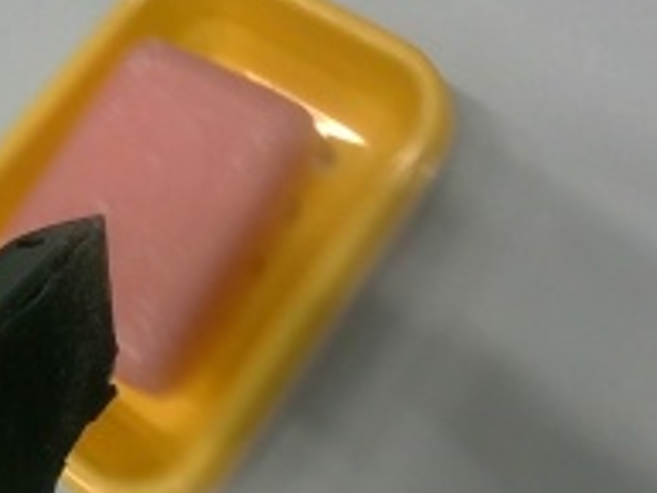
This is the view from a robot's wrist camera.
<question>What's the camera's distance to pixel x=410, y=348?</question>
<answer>I'd say 0.198 meters.</answer>
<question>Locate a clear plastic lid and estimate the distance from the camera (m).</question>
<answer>The camera can't see the clear plastic lid from here.</answer>
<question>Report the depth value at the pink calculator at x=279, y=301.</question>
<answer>No pink calculator in view, so I can't say.</answer>
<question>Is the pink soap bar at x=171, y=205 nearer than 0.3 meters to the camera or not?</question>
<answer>Yes</answer>
